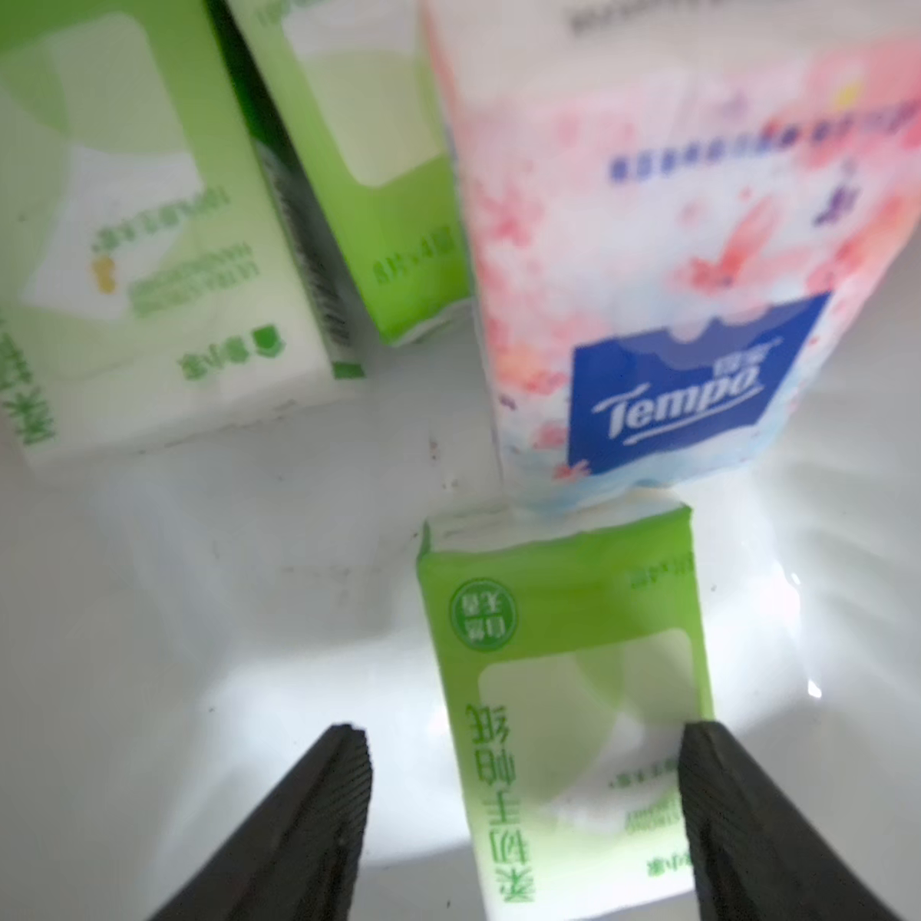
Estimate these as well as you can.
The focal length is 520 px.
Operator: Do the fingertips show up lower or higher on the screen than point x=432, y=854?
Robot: Higher
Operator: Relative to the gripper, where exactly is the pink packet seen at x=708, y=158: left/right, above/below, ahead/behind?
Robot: Right 1.6 centimeters, up 8.9 centimeters, back 1.1 centimeters
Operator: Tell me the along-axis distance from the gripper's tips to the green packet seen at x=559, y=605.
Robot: Around 0.8 centimeters
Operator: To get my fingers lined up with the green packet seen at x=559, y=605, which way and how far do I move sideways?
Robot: Right 0.6 centimeters
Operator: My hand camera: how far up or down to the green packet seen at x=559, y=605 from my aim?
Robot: Up 2.5 centimeters
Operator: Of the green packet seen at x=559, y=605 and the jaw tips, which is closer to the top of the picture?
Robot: The green packet seen at x=559, y=605
